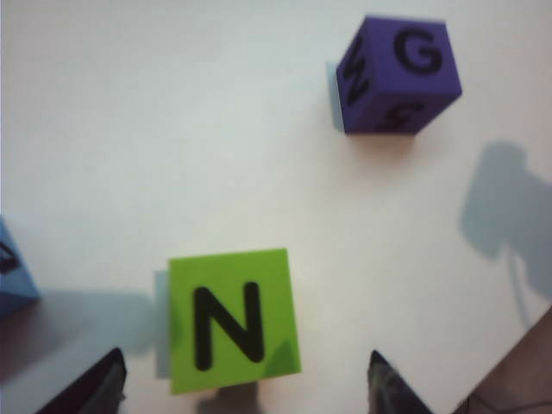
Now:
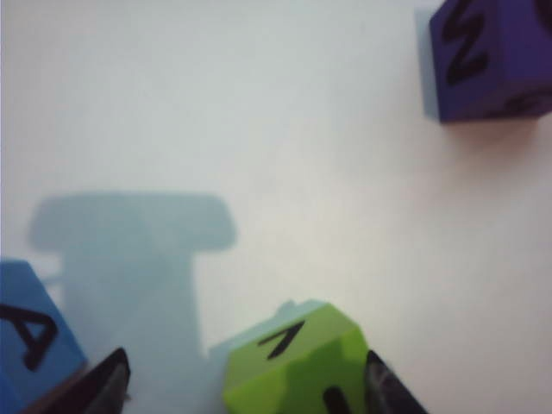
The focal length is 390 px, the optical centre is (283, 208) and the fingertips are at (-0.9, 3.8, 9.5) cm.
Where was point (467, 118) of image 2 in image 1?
[364, 131]
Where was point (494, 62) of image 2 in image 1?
[372, 82]
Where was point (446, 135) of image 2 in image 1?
[348, 143]
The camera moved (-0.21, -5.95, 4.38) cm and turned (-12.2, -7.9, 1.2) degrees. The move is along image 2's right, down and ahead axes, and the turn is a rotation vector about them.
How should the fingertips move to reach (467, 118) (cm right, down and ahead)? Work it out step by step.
Match in image 1: (364, 131)
Lens distortion: small
Corrected for the turn = (364, 131) rotated by (12.2, 7.9, -1.2) degrees = (428, 32)
Shift in y = 32 - 118 = -86 px
Pixels from centre = 32 - 208 = -176 px
Depth = (focal length * move down - pixels from centre * move ahead) / shift = (390 * (-5.95) - (-176) * 4.38) / (-86) = (-2320.5 - (-770.88)) / (-86) = -1549.62 / (-86) = 18.0 cm
Right of the camera = (x - centre x) * depth / focal length = (467 - 283) * 18.0 / 390 = 8.5 cm
Down from the camera = (y - centre y) * depth / focal length = (118 - 208) * 18.0 / 390 = -4.2 cm
From the fingertips = (right, down, depth) - fingertips = (8.5, -4.2, 18.0) - (-0.9, 3.8, 9.5) = (9.4, -8.0, 8.5) cm
Between the fingers? no
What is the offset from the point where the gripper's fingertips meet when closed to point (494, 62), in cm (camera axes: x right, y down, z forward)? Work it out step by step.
Match in image 1: (372, 82)
Lens distortion: small
Corrected for the turn = (372, 82) rotated by (12.2, 7.9, -1.2) degrees = (440, -30)
Shift in y = -30 - 62 = -92 px
Pixels from centre = -30 - 208 = -238 px
Depth = (focal length * move down - pixels from centre * move ahead) / shift = (390 * (-5.95) - (-238) * 4.38) / (-92) = (-2320.5 - (-1042.44)) / (-92) = -1278.06 / (-92) = 13.9 cm
Right of the camera = (x - centre x) * depth / focal length = (494 - 283) * 13.9 / 390 = 7.5 cm
Down from the camera = (y - centre y) * depth / focal length = (62 - 208) * 13.9 / 390 = -5.2 cm
From the fingertips = (right, down, depth) - fingertips = (7.5, -5.2, 13.9) - (-0.9, 3.8, 9.5) = (8.4, -9.0, 4.4) cm
Between the fingers? no
